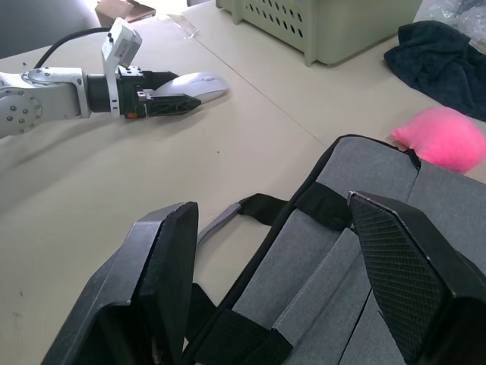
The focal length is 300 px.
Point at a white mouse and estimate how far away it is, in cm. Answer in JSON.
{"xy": [205, 87], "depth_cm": 43.6}
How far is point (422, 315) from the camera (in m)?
0.063
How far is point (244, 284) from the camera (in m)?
0.216
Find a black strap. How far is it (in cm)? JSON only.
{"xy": [321, 203], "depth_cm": 25.6}
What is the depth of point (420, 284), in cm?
6.3
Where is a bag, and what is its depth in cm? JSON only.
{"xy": [353, 279], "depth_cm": 21.4}
